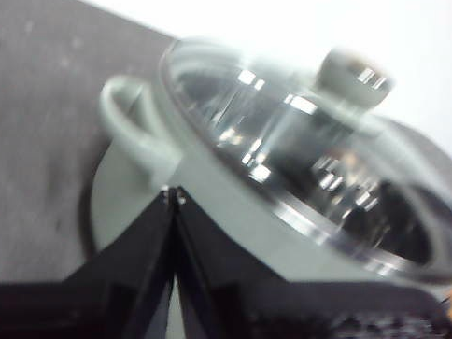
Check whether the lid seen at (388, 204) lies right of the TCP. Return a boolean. True
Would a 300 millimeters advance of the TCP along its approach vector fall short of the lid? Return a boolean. False
